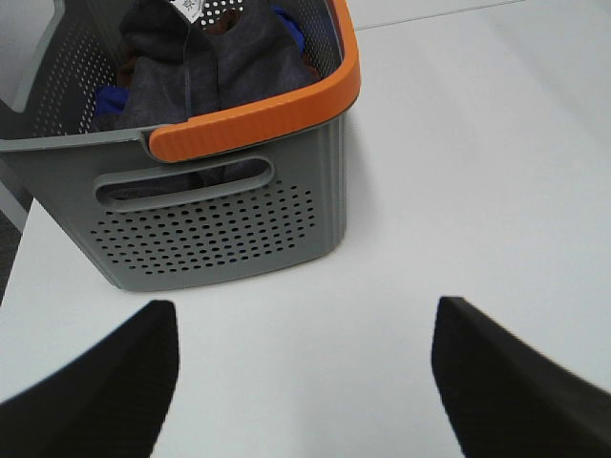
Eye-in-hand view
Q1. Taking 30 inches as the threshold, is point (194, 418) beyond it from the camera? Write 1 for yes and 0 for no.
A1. 0

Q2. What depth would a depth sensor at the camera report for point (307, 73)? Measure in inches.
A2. ~19.0 inches.

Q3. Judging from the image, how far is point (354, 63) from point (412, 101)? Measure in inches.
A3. ~11.8 inches.

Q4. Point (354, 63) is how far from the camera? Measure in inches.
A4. ~11.9 inches.

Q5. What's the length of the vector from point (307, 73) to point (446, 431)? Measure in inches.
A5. ~13.5 inches.

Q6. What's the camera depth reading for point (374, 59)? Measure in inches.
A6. ~25.7 inches.

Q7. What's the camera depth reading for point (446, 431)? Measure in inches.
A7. ~13.1 inches.

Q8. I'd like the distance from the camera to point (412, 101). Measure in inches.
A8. ~22.9 inches.

